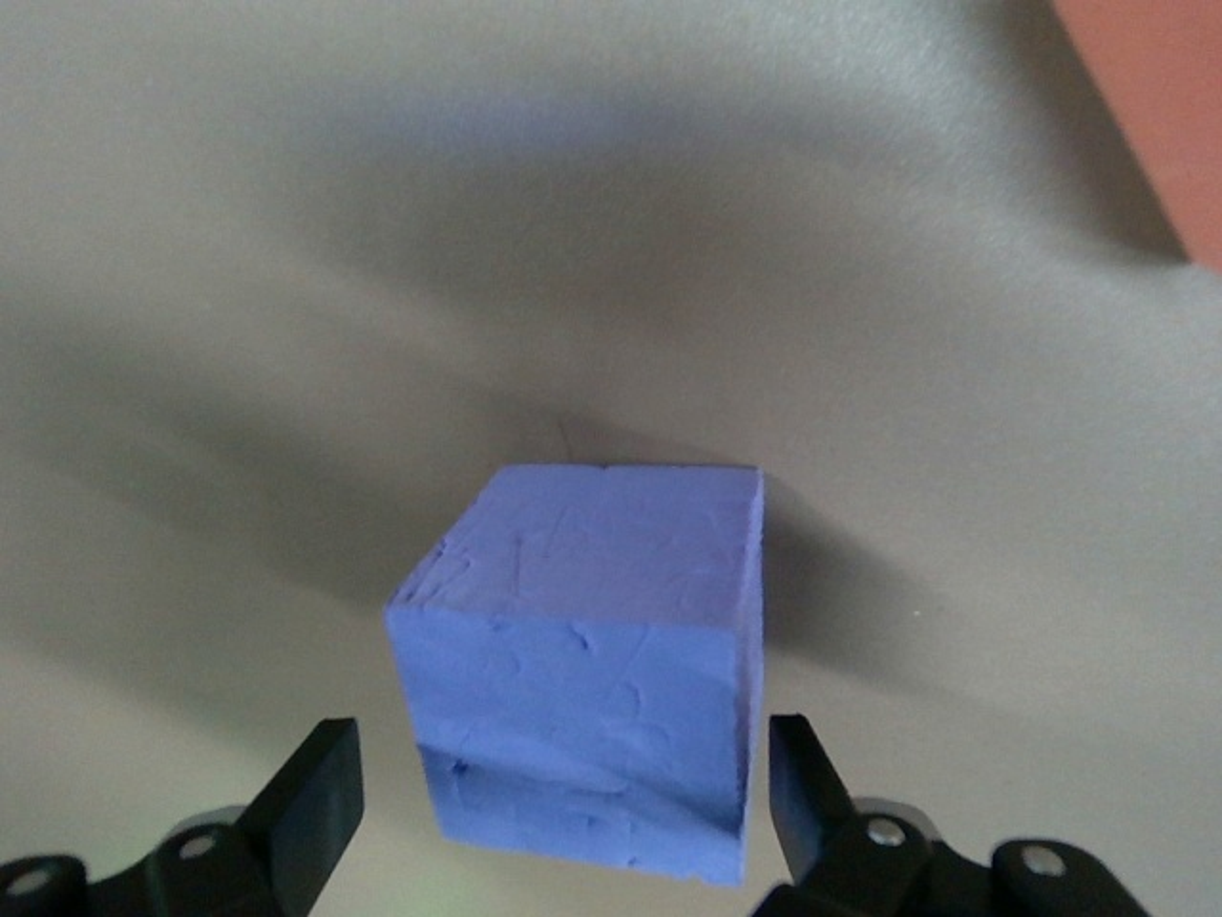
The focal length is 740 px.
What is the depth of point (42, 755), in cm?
27.4
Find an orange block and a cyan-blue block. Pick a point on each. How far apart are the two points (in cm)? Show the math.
Orange block: pixel (1152, 52), depth ≈ 11.6 cm
Cyan-blue block: pixel (579, 629), depth ≈ 12.1 cm
Gap across the image ≈ 12.9 cm
Depth gap = 12.1 - 11.6 = 0.5 cm
Distance = sqrt(gap across the image^2 + depth gap^2) = sqrt(12.9^2 + 0.5^2) = 12.9 cm
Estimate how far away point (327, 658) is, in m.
0.217
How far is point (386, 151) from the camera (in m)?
0.150
